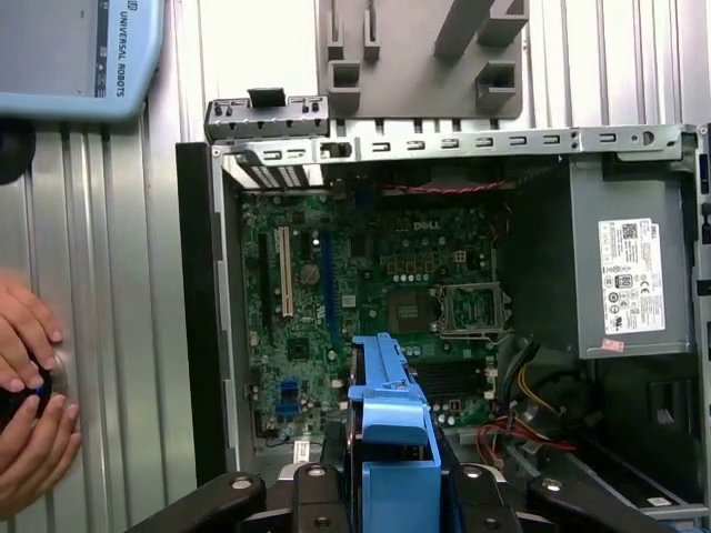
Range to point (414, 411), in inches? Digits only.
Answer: 5
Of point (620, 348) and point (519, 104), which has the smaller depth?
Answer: point (620, 348)
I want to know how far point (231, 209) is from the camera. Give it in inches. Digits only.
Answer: 14
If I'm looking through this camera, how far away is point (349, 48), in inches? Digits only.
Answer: 17
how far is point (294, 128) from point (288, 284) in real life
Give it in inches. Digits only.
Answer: 6
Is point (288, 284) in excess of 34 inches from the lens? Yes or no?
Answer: no
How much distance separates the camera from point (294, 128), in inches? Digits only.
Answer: 12
